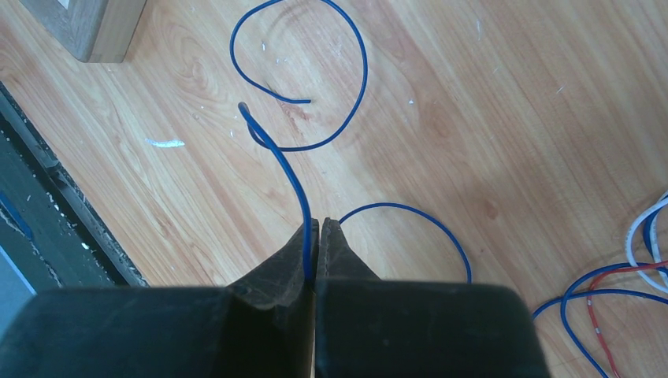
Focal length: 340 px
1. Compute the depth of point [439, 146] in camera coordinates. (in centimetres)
16.0 centimetres.
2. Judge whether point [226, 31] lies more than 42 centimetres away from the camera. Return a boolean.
False
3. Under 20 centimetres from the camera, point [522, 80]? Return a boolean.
True
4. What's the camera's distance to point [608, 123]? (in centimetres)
13.3 centimetres.
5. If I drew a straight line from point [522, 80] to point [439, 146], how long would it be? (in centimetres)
4.3 centimetres.
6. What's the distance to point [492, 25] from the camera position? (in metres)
0.137 metres.
